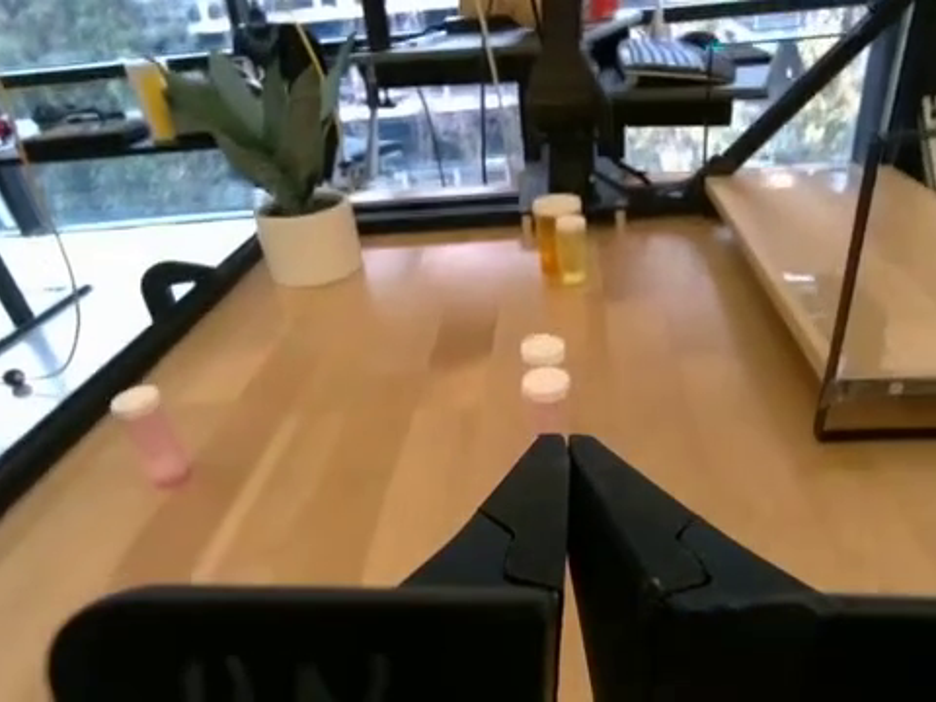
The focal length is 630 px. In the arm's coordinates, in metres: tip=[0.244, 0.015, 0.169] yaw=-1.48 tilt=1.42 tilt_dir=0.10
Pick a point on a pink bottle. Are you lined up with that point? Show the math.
Pink bottle: at (137, 406)
Going straight down, the gripper lands: below the picture
Error right in the picture ≈ -0.237 m
Error up in the picture ≈ 0.218 m
Picture right, in the arm's axes = (cos(yaw), sin(yaw)) = (cos(-1.48), sin(-1.48)) = (0.091, -0.996)
Picture up, in the arm's axes = (-sin(yaw), cos(yaw)) = (0.996, 0.091)
Move = error right * picture right + error up * picture up = -0.237 * (0.091, -0.996) + 0.218 * (0.996, 0.091) = (0.196, 0.256) m
New position = tip + move = (0.244, 0.015) + (0.196, 0.256) = (0.440, 0.271) m
Length of the move = sqrt(0.196^2 + 0.256^2) = 0.322 m
Lined up (within 0.02 m)? 0.322 >= 0.02, so no
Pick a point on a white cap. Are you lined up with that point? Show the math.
White cap: at (545, 383)
Going straight down, the gripper lands: below the picture
Error right in the picture ≈ 0.000 m
Error up in the picture ≈ 0.212 m
Picture right, in the arm's axes = (cos(yaw), sin(yaw)) = (cos(-1.48), sin(-1.48)) = (0.091, -0.996)
Picture up, in the arm's axes = (-sin(yaw), cos(yaw)) = (0.996, 0.091)
Move = error right * picture right + error up * picture up = 0.000 * (0.091, -0.996) + 0.212 * (0.996, 0.091) = (0.211, 0.019) m
New position = tip + move = (0.244, 0.015) + (0.211, 0.019) = (0.455, 0.034) m
Length of the move = sqrt(0.211^2 + 0.019^2) = 0.212 m
Lined up (within 0.02 m)? 0.212 >= 0.02, so no
